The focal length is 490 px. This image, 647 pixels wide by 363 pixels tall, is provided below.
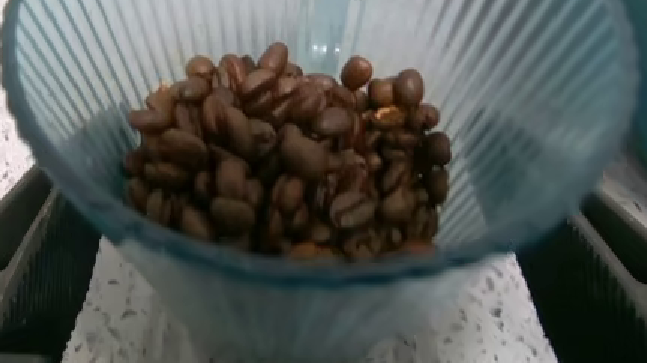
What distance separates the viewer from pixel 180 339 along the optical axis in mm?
143

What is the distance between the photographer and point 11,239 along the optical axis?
0.077m

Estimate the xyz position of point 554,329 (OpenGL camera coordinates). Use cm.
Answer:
(4.2, -2.7, -9.7)

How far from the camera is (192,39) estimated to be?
138 mm

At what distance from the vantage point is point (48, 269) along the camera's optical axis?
0.258ft

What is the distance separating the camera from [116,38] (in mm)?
111

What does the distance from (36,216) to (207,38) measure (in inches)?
3.15

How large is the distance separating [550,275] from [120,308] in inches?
4.59

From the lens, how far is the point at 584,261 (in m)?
0.090

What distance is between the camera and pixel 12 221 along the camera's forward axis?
0.079 meters

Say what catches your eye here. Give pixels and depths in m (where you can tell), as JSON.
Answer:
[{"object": "solid", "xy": [282, 156]}, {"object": "cup", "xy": [311, 29], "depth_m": 0.155}]

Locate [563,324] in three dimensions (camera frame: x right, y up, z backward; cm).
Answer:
(4.2, -2.5, -9.5)

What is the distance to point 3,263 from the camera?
7.4cm

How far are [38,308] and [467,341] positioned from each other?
121 millimetres
